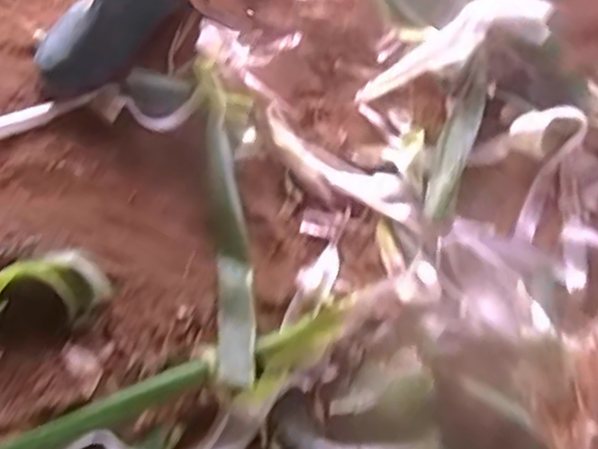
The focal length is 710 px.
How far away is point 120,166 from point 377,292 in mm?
295

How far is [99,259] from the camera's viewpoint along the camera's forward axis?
69.3 cm

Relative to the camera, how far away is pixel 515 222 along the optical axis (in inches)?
28.24

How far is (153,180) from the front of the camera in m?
0.730

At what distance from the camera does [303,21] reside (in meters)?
0.779

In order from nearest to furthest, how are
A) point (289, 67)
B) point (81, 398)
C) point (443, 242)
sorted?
point (81, 398) → point (443, 242) → point (289, 67)

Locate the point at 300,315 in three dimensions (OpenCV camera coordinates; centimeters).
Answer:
(0.1, 8.4, 66.1)

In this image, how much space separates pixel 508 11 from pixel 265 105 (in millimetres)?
267

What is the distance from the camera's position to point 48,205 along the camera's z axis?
0.714m

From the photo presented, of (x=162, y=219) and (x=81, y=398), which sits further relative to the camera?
(x=162, y=219)

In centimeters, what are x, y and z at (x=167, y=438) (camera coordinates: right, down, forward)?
(-11.3, 18.5, 61.1)

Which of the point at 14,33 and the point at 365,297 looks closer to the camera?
the point at 365,297

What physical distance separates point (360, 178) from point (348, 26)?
0.180m

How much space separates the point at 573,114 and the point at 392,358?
30.7 cm

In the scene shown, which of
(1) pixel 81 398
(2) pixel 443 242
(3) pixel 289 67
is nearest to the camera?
(1) pixel 81 398

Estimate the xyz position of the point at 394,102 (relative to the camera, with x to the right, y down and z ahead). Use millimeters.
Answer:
(102, -130, 768)

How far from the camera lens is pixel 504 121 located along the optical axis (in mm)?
760

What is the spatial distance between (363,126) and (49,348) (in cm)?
38.4

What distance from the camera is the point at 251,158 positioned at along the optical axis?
2.453 feet

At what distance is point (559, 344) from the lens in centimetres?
65.3

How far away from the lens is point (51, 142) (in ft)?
2.438

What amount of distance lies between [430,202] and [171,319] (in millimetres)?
275
